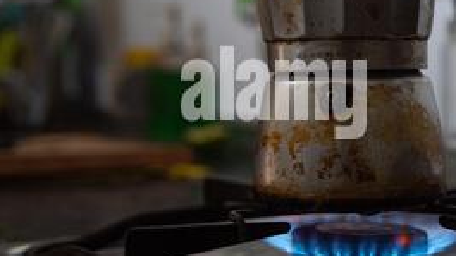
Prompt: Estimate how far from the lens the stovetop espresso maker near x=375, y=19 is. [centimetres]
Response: 68.7 centimetres.

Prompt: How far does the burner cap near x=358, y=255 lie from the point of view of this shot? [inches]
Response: 25.3 inches.

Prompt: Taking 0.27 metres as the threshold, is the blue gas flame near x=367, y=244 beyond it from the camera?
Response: Yes.

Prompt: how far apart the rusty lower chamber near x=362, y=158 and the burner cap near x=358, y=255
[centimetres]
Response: 5.6 centimetres.

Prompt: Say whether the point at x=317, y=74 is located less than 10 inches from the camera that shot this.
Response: No.

